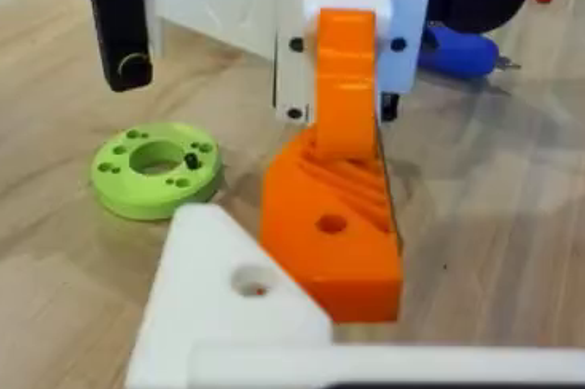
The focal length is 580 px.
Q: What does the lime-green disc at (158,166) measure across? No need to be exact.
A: 9 centimetres
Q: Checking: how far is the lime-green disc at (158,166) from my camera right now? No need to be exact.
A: 43 centimetres
